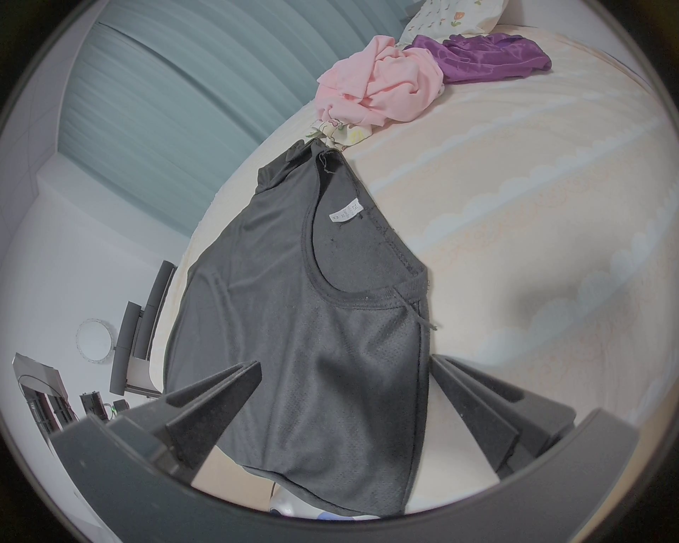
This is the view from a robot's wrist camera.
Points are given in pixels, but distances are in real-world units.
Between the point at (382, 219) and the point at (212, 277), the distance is 35 cm.
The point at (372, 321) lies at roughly 10 cm from the camera.
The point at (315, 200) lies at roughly 20 cm from the camera.
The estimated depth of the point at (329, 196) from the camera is 19 cm.
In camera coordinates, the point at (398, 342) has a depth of 9 cm.
